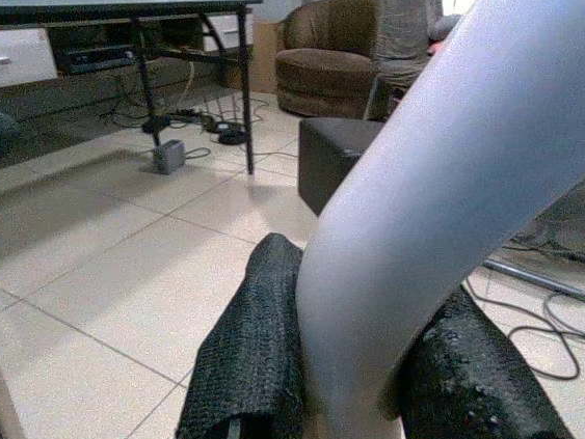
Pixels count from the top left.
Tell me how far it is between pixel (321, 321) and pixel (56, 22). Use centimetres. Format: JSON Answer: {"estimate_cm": 109.9}
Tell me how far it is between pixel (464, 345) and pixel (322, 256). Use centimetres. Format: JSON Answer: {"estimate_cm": 2.4}
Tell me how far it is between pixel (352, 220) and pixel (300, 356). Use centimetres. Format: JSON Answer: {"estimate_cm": 2.4}
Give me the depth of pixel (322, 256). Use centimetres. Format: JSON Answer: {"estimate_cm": 6.4}
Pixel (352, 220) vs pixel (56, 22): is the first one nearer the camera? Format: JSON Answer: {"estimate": true}
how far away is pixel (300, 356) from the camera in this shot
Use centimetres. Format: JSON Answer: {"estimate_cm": 6.7}
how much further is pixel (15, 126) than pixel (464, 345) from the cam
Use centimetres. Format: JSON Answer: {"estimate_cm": 12.3}
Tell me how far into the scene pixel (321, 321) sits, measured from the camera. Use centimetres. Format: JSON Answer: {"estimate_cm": 6.3}
